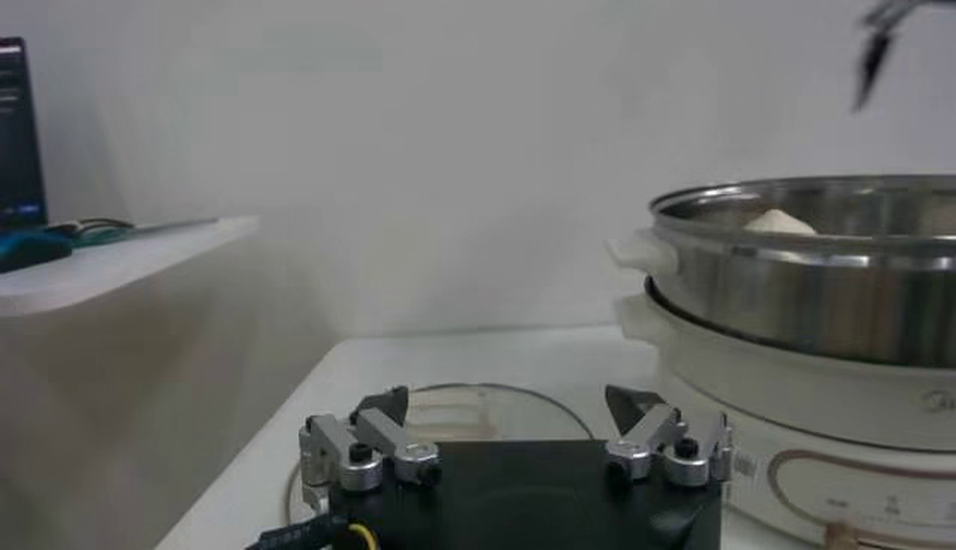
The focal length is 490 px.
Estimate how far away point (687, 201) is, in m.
0.448
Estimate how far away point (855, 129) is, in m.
0.642
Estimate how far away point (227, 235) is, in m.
0.574
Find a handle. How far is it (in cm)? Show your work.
Pixel: (643, 253)
Endpoints: (610, 252), (675, 252)
Span in pixels = 675 - 610 = 65 px
Real span ≈ 5.0 cm
Depth = focal length · real span / span in pixels = 490 · 5.0 / 65 = 37.7 cm
